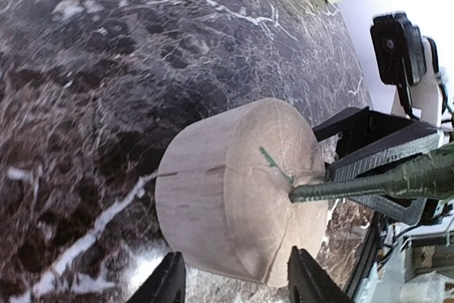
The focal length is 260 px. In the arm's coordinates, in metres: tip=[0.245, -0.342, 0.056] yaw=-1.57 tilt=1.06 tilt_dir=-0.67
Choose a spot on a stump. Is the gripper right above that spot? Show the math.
Stump: at (230, 192)
Going straight down, the gripper lands at: (237, 263)
Error right in the picture: about -0.009 m
Error up in the picture: about 0.028 m
Picture right, in the arm's axes = (cos(yaw), sin(yaw)) = (cos(-1.57), sin(-1.57)) = (0.001, -1.000)
Picture up, in the arm's axes = (-sin(yaw), cos(yaw)) = (1.000, 0.001)
Move = error right * picture right + error up * picture up = -0.009 * (0.001, -1.000) + 0.028 * (1.000, 0.001) = (0.028, 0.009) m
Target = tip + move = (0.245, -0.342) + (0.028, 0.009) = (0.273, -0.333) m
Length of the move = sqrt(0.028^2 + 0.009^2) = 0.029 m
Lined up (within 0.02 m)? 0.029 >= 0.02, so no
